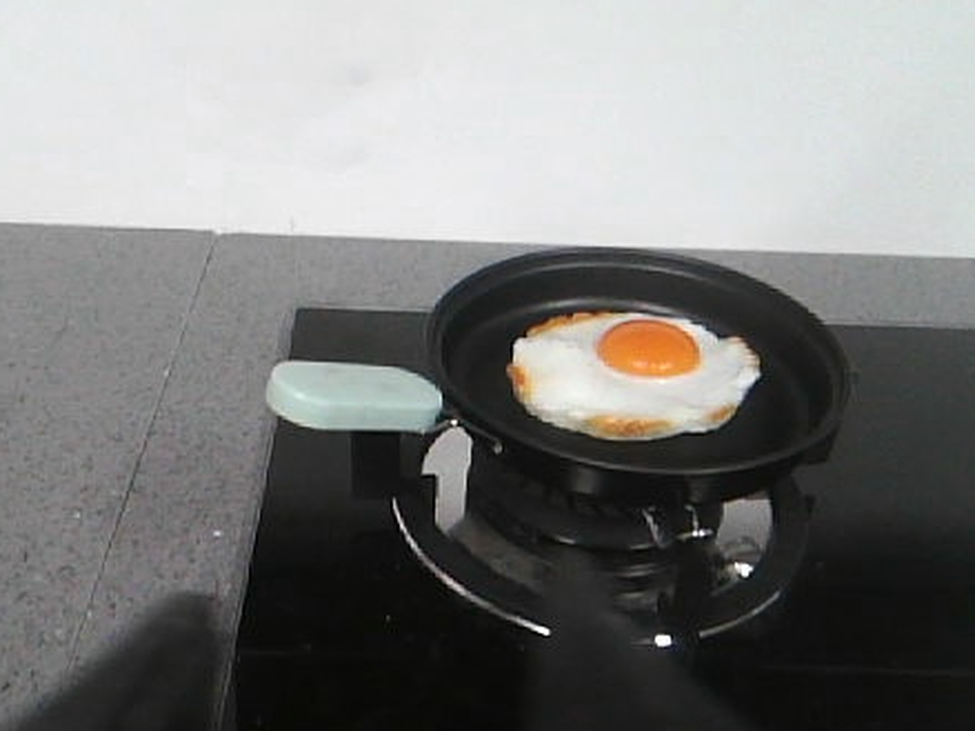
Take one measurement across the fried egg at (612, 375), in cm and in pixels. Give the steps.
Physical size ~ 10.2 cm
Edge pixels: (509, 375), (758, 375)
Apparent size = 758 - 509 = 249 px
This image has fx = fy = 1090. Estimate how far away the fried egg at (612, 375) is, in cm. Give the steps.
Distance = focal length * physical size / apparent size = 1090 * 10.2 / 249 = 44.7 cm
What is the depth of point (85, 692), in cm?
10.3
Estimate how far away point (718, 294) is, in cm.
48.2
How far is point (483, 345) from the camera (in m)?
0.46
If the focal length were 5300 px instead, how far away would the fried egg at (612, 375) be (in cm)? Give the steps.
Distance = focal length * physical size / apparent size = 5300 * 10.2 / 249 = 217.1 cm
